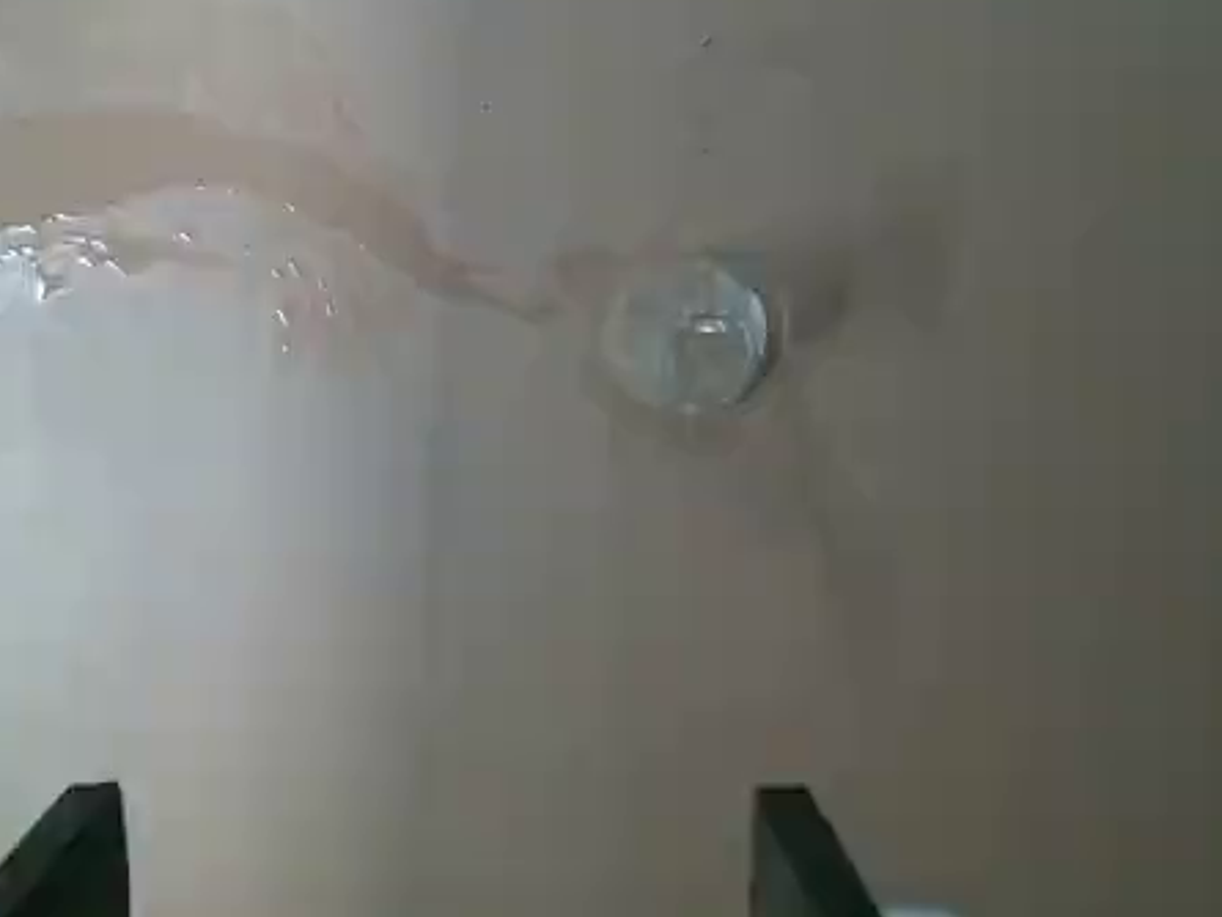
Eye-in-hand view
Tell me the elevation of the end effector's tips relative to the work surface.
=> 45.5 cm
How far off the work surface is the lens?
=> 59.9 cm
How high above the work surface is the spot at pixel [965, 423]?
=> 0.0 cm
